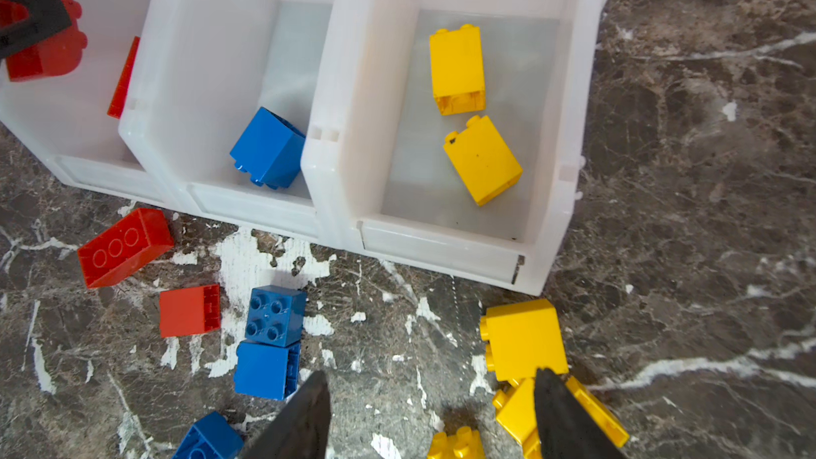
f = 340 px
(1) If this photo were rotated 180 degrees, would the square blue lego at pixel x=268, y=150 end up to the left or right of the yellow lego at pixel x=483, y=161?
A) right B) left
Solution: A
(2) From the camera's angle, does the yellow lego at pixel x=483, y=161 head right if it's pushed away from the square blue lego at pixel x=268, y=150?
A) yes B) no
Solution: A
